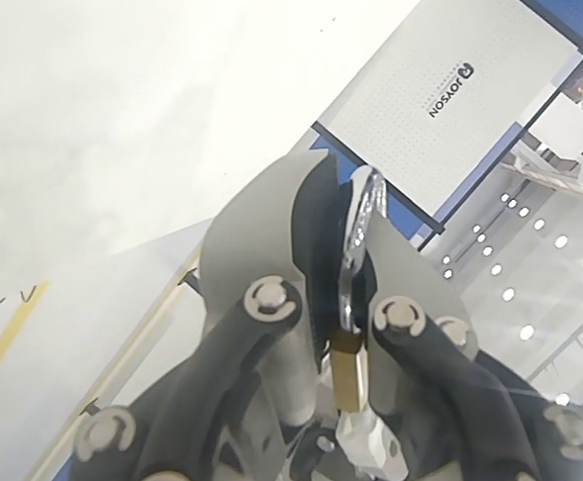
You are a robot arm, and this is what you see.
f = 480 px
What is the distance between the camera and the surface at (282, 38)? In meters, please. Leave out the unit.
0.35

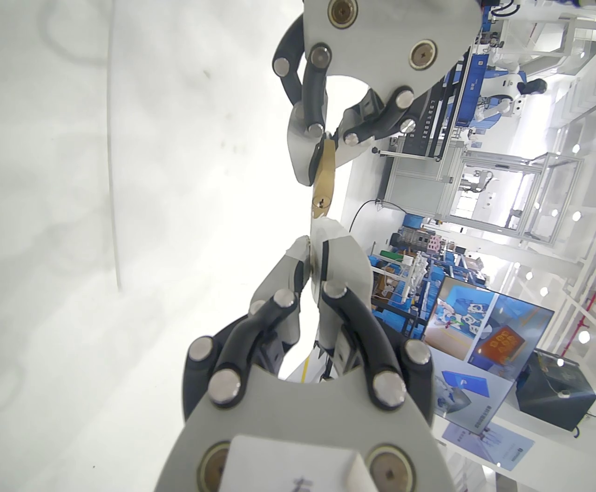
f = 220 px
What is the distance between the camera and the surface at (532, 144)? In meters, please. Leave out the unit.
4.63

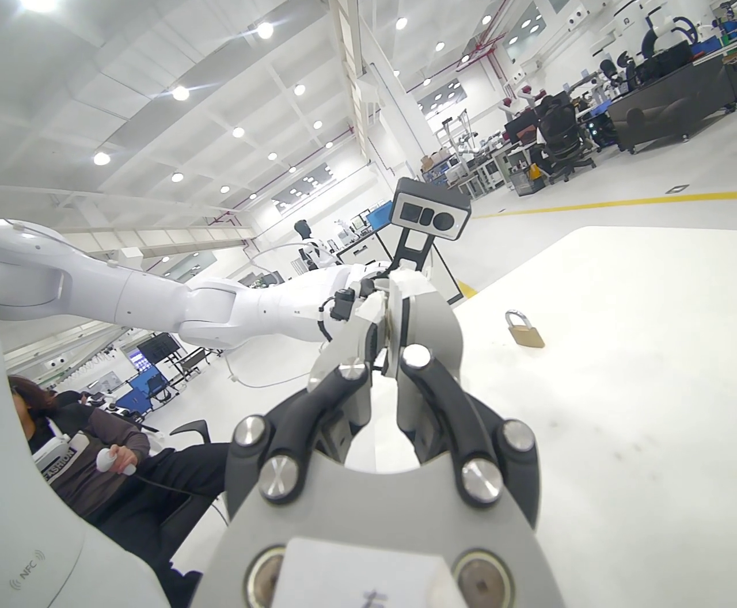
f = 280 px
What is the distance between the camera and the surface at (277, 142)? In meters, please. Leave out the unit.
5.53

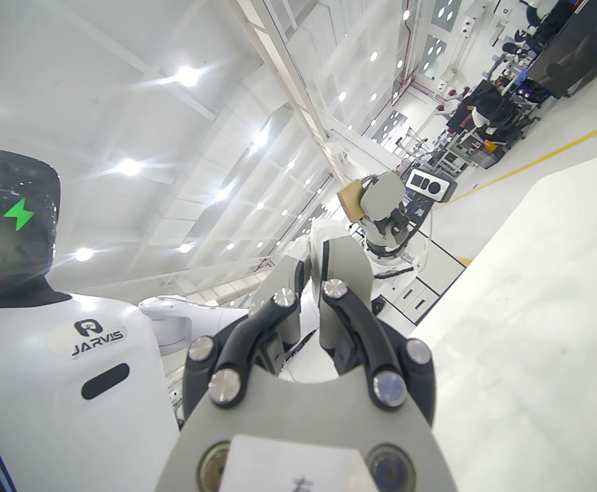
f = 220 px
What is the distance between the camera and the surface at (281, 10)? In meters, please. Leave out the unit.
2.81

